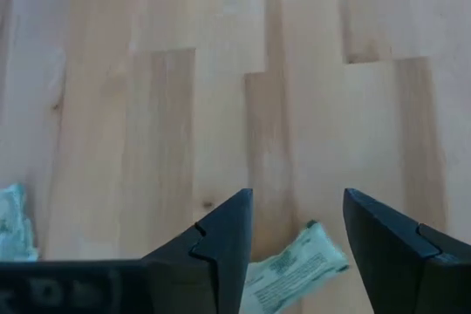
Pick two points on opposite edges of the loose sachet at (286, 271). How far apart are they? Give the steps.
True size: about 2.3 cm
Edges: (276, 255), (302, 296)
Apparent size = sqrt((302 - 276)^2 + (296 - 255)^2) = 49 px
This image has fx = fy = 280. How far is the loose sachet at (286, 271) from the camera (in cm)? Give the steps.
Depth = focal length * true size / apparent size = 280 * 2.3 / 49 = 13.1 cm
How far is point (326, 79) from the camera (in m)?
0.154
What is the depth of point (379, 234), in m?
0.078
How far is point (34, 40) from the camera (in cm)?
18.8
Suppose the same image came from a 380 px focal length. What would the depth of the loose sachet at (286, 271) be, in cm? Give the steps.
Depth = focal length * true size / apparent size = 380 * 2.3 / 49 = 17.8 cm
